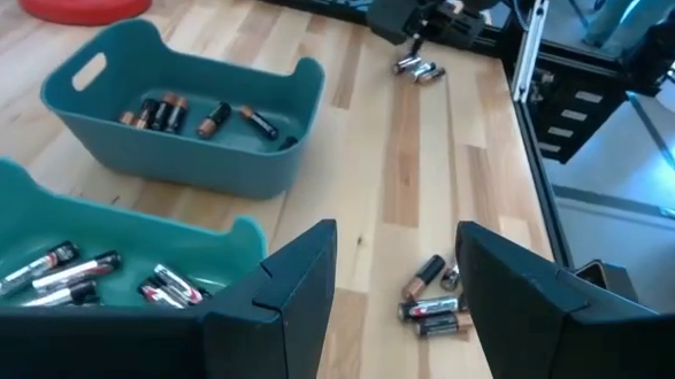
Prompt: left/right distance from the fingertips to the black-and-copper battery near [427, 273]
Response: Best guess: 42 millimetres right.

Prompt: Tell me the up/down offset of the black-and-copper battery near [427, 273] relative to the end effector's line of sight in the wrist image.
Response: Approximately 133 millimetres down.

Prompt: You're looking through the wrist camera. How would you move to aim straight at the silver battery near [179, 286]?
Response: Slide 148 millimetres left and 114 millimetres down.

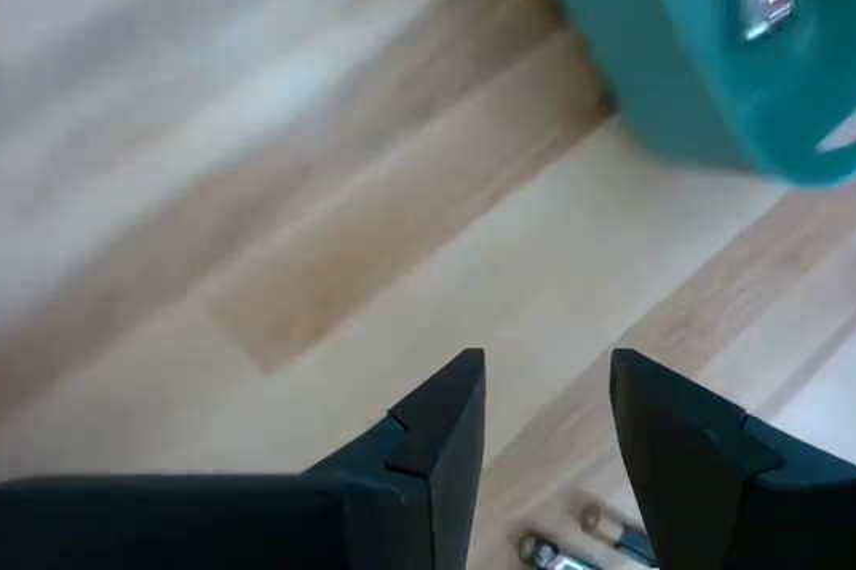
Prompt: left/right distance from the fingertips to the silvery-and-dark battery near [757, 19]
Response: Best guess: 107 millimetres right.

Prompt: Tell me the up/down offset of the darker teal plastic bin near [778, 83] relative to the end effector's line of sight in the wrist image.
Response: Approximately 64 millimetres up.

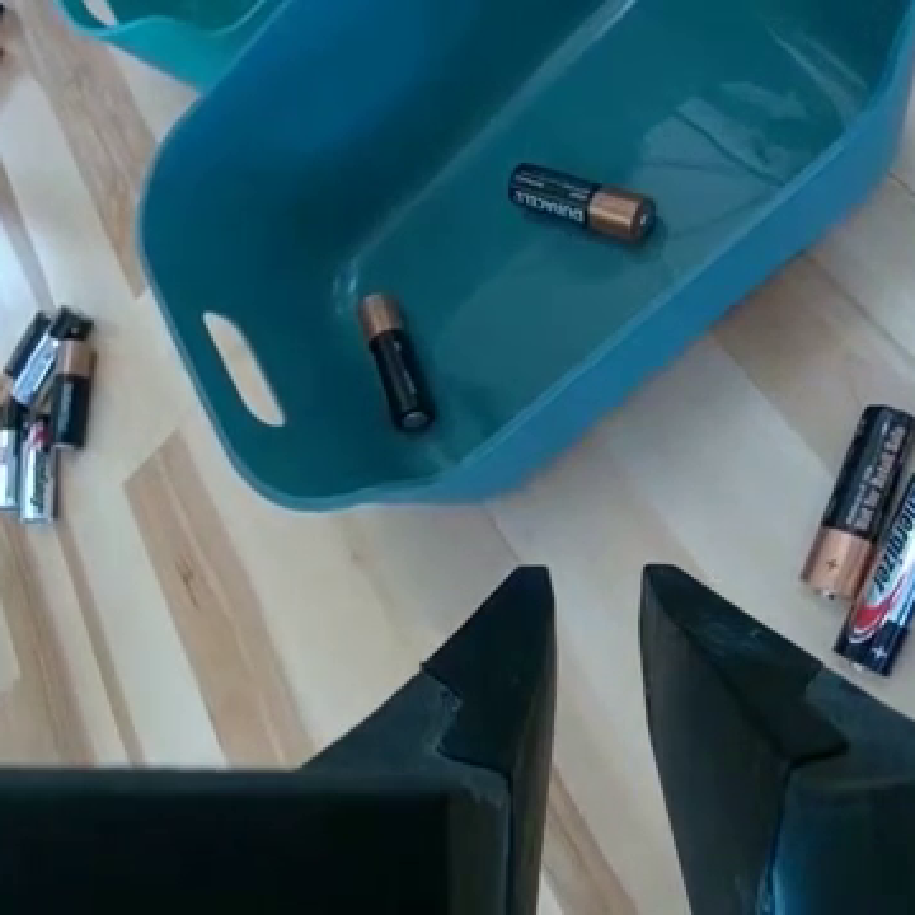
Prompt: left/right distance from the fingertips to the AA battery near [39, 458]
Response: Best guess: 223 millimetres left.

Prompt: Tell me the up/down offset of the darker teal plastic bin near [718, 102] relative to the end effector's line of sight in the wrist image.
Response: Approximately 71 millimetres up.

